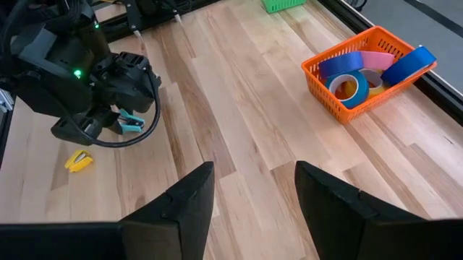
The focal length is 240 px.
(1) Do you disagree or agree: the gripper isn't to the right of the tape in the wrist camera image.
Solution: agree
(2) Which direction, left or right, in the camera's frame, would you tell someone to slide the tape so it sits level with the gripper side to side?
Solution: left
